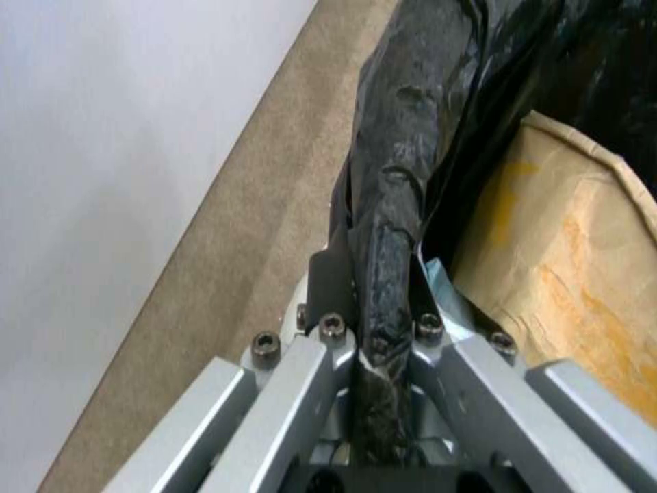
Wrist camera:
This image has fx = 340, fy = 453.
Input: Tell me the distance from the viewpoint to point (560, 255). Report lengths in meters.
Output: Close to 0.150m.
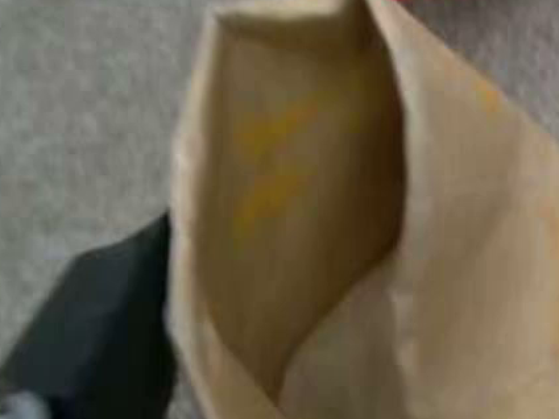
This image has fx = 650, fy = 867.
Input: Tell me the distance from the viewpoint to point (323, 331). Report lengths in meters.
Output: Close to 0.158m.
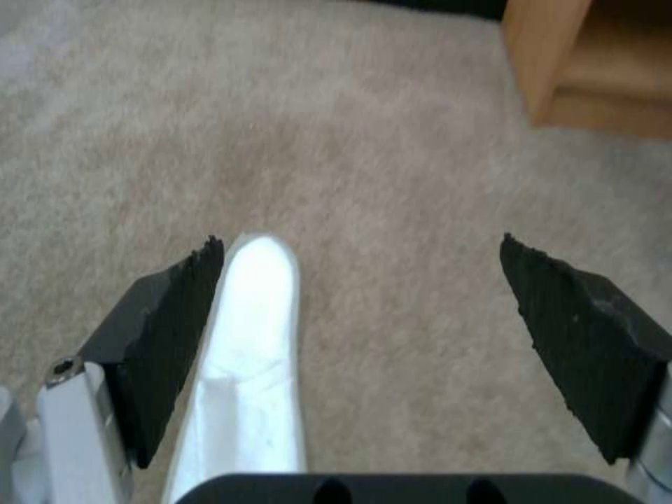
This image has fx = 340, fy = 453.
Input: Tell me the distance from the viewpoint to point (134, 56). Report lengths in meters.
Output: Close to 0.634m.
